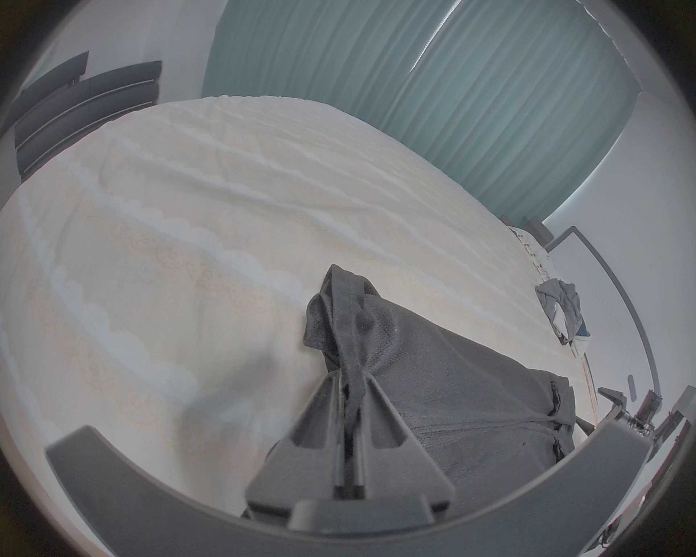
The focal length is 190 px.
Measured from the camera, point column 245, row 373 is 3.2 inches away.
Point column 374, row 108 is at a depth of 40.9 inches.
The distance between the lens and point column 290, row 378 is 3.5 inches.
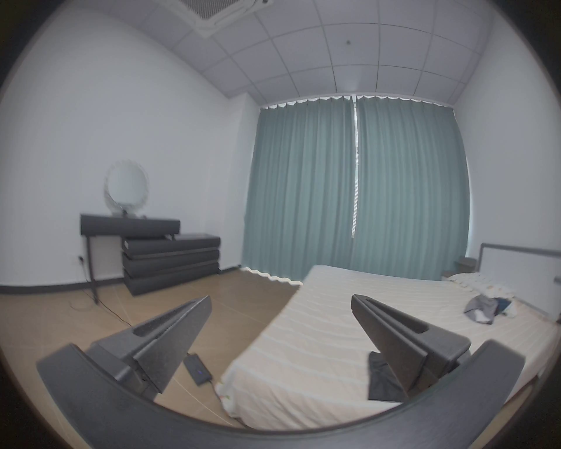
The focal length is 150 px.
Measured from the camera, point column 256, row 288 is 72.6 inches away.
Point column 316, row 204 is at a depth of 80.2 inches.
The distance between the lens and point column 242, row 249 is 98.2 inches.
